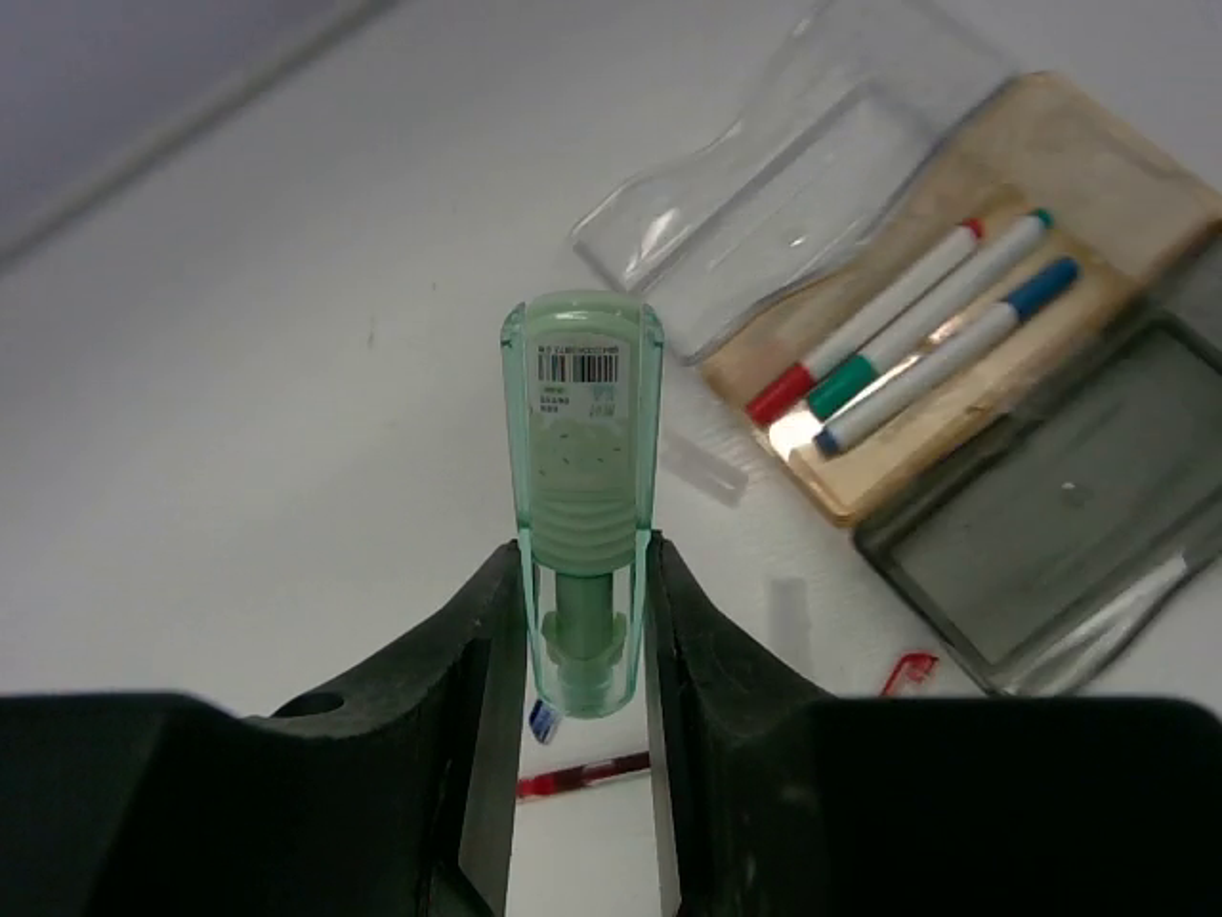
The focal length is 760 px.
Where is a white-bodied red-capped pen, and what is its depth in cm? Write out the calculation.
Location: (770, 405)
Edges: (752, 419), (981, 225)
Apparent size = √((981 - 752)² + (419 - 225)²) = 300 px
Physical size ≈ 12.2 cm
Depth = focal length · physical size / apparent size = 760 · 12.2 / 300 = 30.9 cm
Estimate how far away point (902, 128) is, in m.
0.34
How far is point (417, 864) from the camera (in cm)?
6.4
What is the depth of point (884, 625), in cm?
30.1
